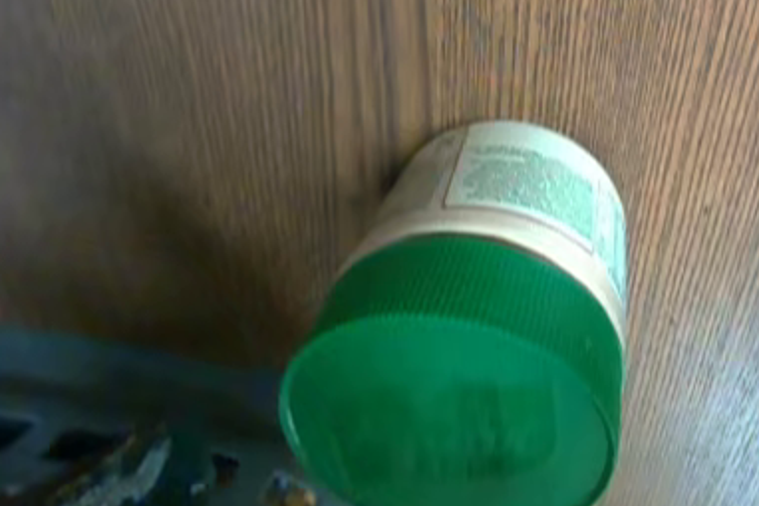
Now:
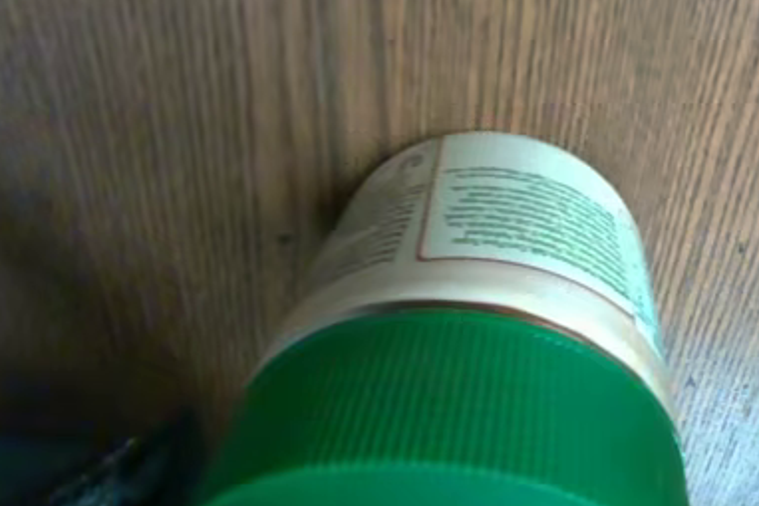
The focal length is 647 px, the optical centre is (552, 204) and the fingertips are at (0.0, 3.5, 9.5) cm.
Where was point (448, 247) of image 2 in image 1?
[463, 199]
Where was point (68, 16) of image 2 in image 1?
[208, 36]
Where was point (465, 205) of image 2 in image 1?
[479, 172]
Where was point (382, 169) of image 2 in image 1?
[425, 149]
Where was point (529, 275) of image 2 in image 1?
[518, 219]
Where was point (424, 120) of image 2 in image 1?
[457, 111]
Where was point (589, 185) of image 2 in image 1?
[575, 160]
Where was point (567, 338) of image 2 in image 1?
[540, 259]
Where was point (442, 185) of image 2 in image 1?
[464, 158]
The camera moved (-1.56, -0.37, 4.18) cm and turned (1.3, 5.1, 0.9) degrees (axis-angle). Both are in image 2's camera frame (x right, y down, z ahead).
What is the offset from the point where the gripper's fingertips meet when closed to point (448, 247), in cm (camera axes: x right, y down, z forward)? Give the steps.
Same point in image 1: (463, 199)
Lens distortion: small
Without the rotation = (463, 199) rotated by (-1.3, -5.1, -0.9) degrees = (403, 216)
Disparity in x = 403 − 448 = -45 px
Pixels from centre = 403 − 552 = -149 px
Depth = (focal length × move right − pixels from centre × move ahead) / disparity = (647 × (-1.56) − (-149) × 4.18) / (-45) = (-1009.32 − (-622.82)) / (-45) = -386.5 / (-45) = 8.6 cm
Right of the camera = (x − centre x) × depth / focal length = (448 − 552) × 8.6 / 647 = -1.4 cm
Down from the camera = (y − centre y) × depth / focal length = (247 − 204) × 8.6 / 647 = 0.6 cm
Offset = (right, down, depth) − fingertips = (-1.4, 0.6, 8.6) − (0.0, 3.5, 9.5) = (-1.4, -2.9, -0.9) cm
Would the fingertips close on that exact spot? no
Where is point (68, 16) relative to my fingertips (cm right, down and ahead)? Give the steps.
Same point in image 1: (208, 36)
Lens distortion: small
Without the rotation = (208, 36) rotated by (-1.3, -5.1, -0.9) degrees = (130, 49)
Disparity in x = 130 − 68 = 62 px
Pixels from centre = 130 − 552 = -422 px
Depth = (focal length × move right − pixels from centre × move ahead) / disparity = (647 × (-1.56) − (-422) × 4.18) / 62 = (-1009.32 − (-1763.96)) / 62 = 754.64 / 62 = 12.2 cm
Right of the camera ≈ -9.3 cm
Down from the camera ≈ -3.6 cm
Offset = (right, down, depth) − fingertips = (-9.3, -3.6, 12.2) − (0.0, 3.5, 9.5) = (-9.3, -7.1, 2.7) cm
Would the fingertips close on that exact spot? no
